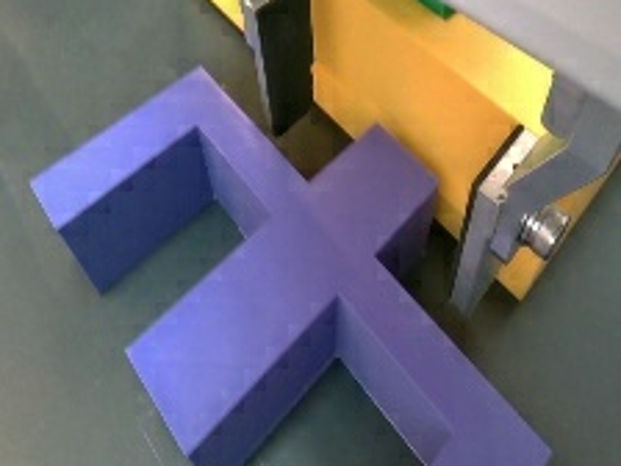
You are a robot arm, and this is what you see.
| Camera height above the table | 13.7 cm |
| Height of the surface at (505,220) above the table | 5.0 cm |
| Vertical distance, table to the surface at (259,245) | 3.0 cm |
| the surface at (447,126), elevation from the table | 3.9 cm |
